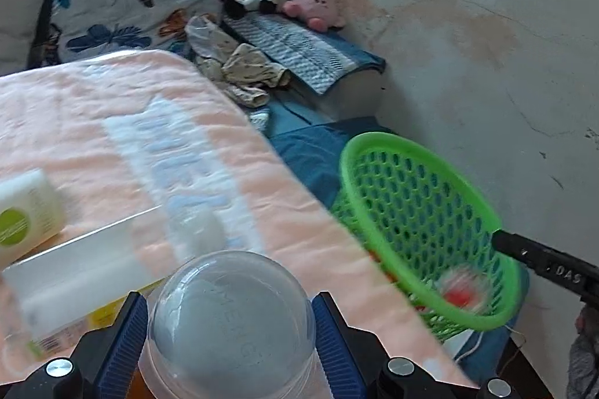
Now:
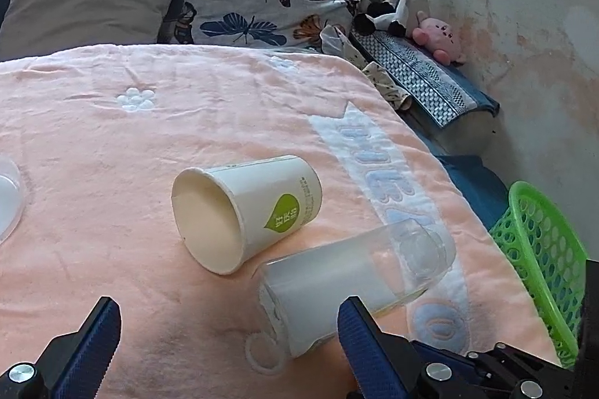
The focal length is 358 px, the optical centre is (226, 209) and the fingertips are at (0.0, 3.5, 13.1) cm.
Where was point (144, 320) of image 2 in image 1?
out of view
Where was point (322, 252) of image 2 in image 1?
[53, 257]
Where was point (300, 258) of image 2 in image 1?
[25, 266]
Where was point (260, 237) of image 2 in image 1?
out of view
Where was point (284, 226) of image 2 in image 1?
[13, 238]
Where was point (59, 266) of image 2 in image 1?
out of view
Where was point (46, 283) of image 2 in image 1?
out of view
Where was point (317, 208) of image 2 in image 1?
[59, 213]
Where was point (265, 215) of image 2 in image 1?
out of view
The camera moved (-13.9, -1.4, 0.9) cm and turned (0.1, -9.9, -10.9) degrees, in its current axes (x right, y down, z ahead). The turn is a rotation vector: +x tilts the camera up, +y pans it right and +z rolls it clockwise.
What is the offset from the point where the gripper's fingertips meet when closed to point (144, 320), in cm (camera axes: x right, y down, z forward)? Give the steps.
Same point in image 1: out of view, so can't triangulate
Estimated depth ≈ 20.4 cm
Right of the camera ≈ -4.9 cm
Down from the camera ≈ 6.7 cm
Offset = (right, down, depth) − fingertips = (-4.9, 6.7, 20.4) − (0.0, 3.5, 13.1) = (-4.9, 3.2, 7.3) cm
Would the fingertips close on that exact spot? no
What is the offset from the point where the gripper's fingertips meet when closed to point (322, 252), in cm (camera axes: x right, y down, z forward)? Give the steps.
Same point in image 1: (53, 257)
Lens distortion: too large to triangulate
Estimated depth ≈ 21.2 cm
Right of the camera ≈ 5.9 cm
Down from the camera ≈ 2.6 cm
Offset = (right, down, depth) − fingertips = (5.9, 2.6, 21.2) − (0.0, 3.5, 13.1) = (5.9, -0.9, 8.1) cm
Would the fingertips close on that exact spot? no
